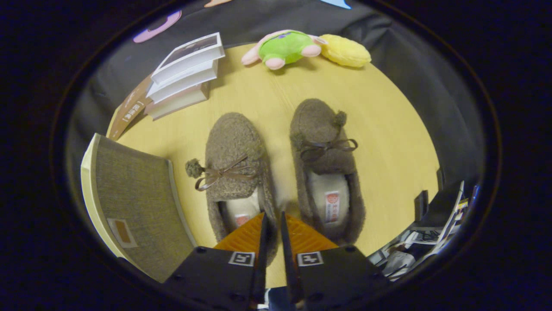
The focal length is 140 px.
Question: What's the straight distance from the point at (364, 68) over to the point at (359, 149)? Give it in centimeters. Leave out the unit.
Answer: 39.9

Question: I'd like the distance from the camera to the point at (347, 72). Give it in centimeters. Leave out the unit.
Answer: 30.0

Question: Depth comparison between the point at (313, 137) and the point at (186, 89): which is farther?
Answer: point at (186, 89)

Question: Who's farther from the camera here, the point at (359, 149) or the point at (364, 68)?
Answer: point at (364, 68)

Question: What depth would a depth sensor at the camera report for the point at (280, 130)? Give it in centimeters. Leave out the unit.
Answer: 23.6

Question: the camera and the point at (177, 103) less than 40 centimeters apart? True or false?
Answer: True

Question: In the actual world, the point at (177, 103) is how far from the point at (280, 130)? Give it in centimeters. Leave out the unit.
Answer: 24.8

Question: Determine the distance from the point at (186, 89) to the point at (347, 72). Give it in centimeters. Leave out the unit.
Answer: 42.7

